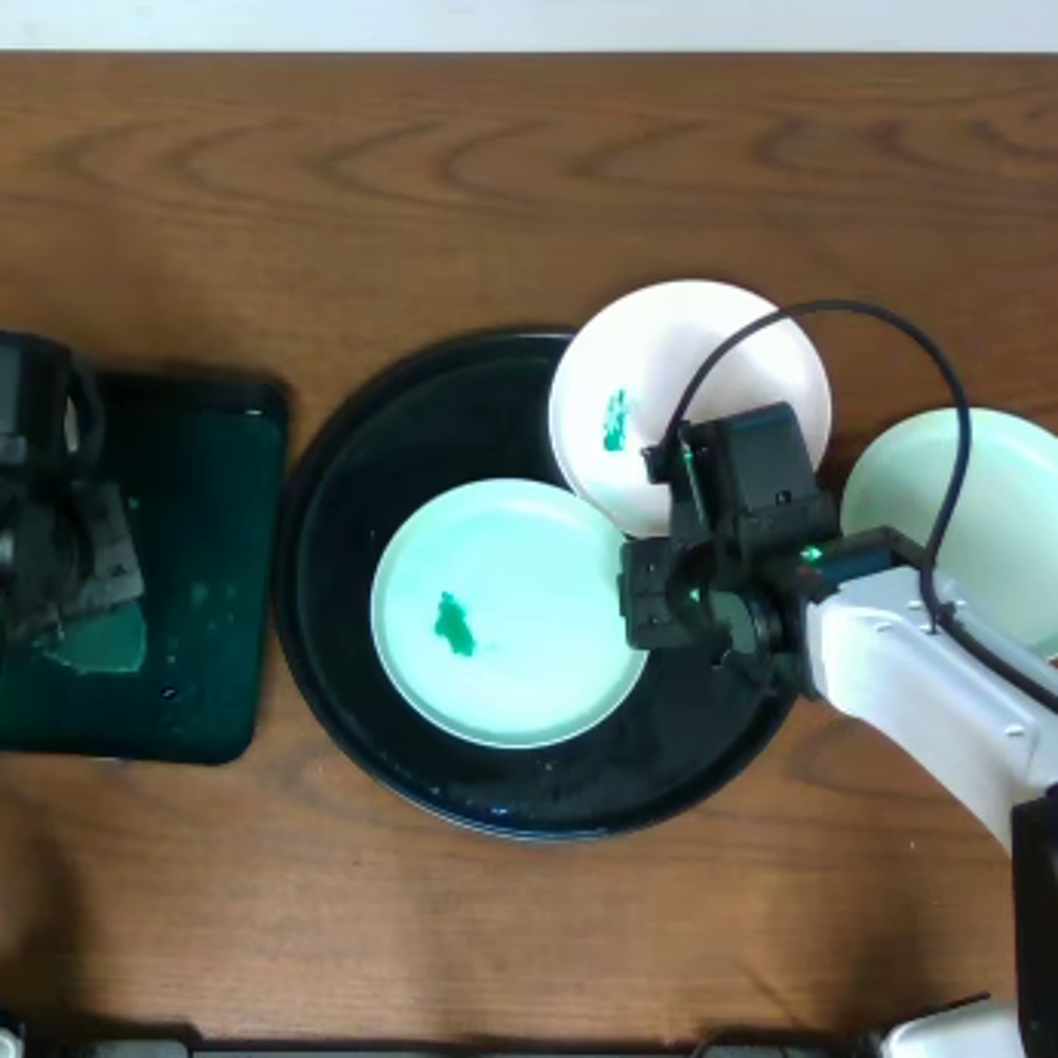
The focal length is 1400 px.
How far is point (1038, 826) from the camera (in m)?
0.450
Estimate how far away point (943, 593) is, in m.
0.605
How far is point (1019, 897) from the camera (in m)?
0.471
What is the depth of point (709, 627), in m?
0.785
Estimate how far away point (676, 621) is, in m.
0.826
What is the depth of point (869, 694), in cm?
60.4
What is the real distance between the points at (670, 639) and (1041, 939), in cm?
37.1
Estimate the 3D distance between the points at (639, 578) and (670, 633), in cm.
3.8
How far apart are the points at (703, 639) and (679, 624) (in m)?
0.018
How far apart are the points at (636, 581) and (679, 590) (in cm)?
2.9
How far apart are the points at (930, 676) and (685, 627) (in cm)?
27.0
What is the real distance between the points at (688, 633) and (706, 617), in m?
0.047
